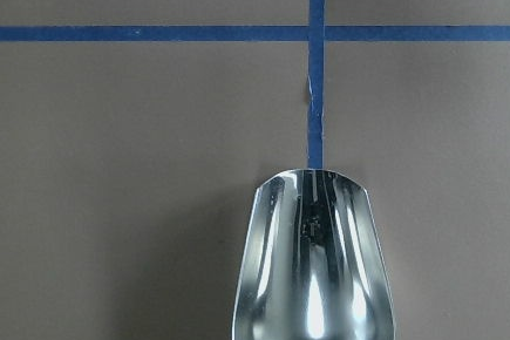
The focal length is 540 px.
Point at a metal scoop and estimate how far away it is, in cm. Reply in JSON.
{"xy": [314, 318], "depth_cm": 33.1}
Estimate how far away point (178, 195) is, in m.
0.361
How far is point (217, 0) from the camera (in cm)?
35.6
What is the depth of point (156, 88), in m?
0.359
